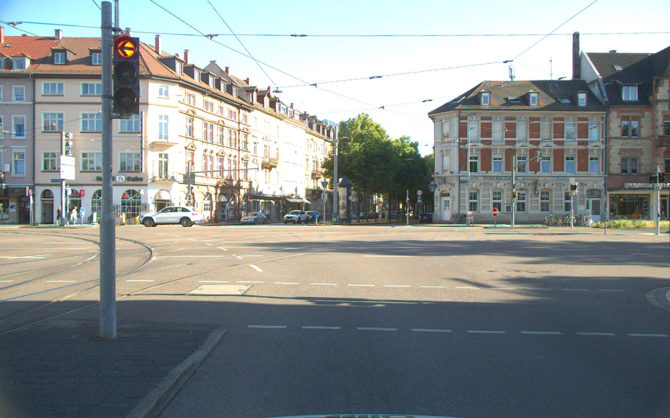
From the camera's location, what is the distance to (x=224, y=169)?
6957 cm

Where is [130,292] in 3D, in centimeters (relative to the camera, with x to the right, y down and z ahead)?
(-345, 137, 926)

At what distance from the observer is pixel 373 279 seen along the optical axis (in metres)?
11.5

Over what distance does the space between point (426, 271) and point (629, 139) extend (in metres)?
53.5

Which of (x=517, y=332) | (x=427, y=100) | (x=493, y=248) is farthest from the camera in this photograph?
(x=427, y=100)

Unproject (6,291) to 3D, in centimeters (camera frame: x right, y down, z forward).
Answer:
(-558, 137, 940)

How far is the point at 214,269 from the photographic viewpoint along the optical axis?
12.8 metres

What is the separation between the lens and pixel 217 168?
67732 mm

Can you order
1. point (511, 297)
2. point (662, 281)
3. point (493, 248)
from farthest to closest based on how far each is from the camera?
point (493, 248) > point (662, 281) > point (511, 297)

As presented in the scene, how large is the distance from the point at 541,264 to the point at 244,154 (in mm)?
62661

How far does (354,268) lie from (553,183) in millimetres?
49459

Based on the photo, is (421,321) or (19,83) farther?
(19,83)

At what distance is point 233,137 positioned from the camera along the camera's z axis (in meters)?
72.2

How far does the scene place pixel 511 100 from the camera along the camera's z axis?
59.1m

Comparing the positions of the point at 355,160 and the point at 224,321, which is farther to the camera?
the point at 355,160

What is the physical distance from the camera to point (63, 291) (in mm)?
9467

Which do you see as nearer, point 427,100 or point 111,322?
point 111,322

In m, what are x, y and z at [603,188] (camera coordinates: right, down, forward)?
(27.15, -1.63, 58.15)

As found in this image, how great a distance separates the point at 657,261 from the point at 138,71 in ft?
50.3

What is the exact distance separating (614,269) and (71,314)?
12369mm

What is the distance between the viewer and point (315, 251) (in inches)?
701

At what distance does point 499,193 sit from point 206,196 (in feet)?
108

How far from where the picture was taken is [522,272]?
1309 centimetres
